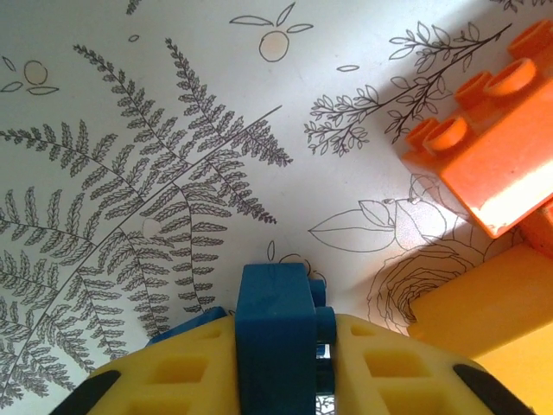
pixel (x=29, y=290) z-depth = 12 cm
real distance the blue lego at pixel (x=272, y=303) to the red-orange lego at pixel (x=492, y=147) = 6 cm
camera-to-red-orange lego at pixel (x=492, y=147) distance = 6 cm
